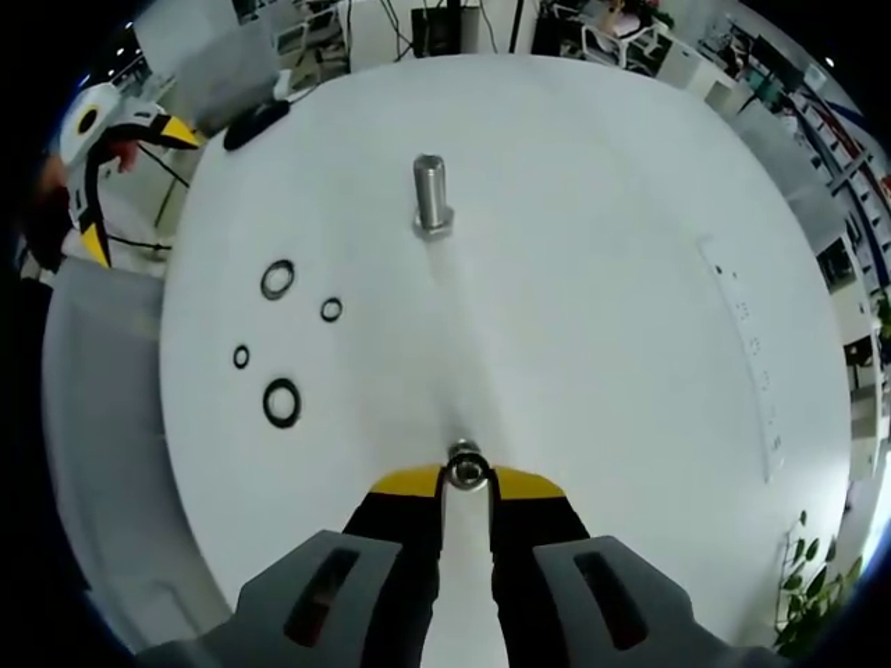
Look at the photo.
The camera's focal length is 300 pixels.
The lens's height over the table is 18 centimeters.
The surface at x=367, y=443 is 0 centimeters above the table.
